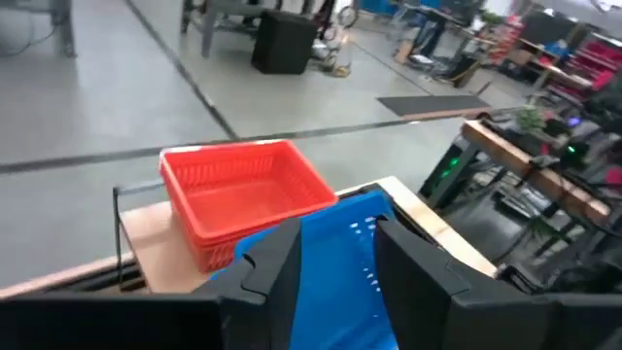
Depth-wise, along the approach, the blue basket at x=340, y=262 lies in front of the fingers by 15 cm.
